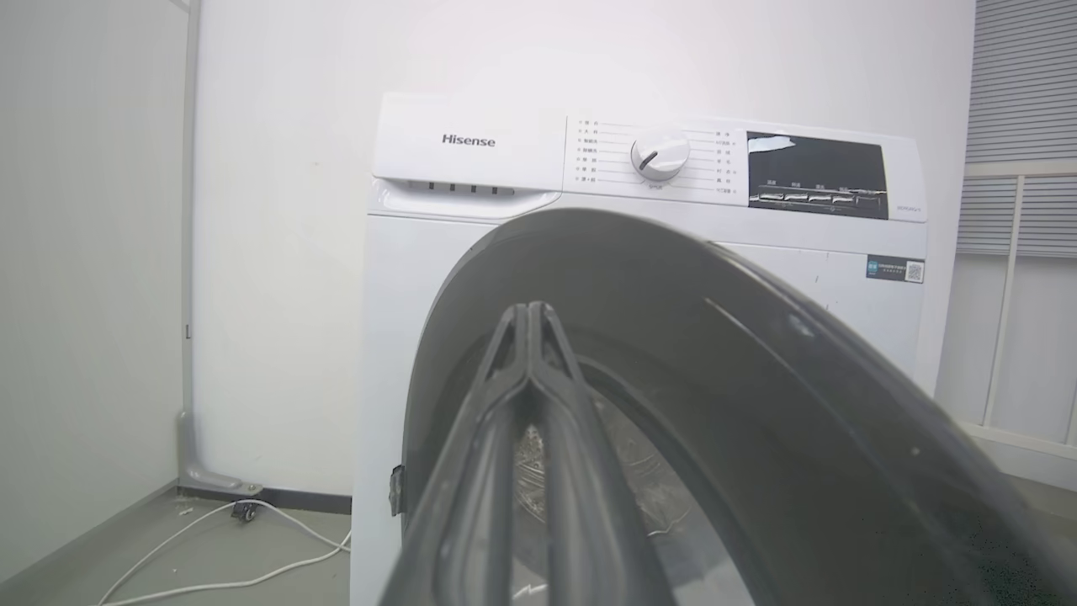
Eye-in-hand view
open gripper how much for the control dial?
5.7 centimeters
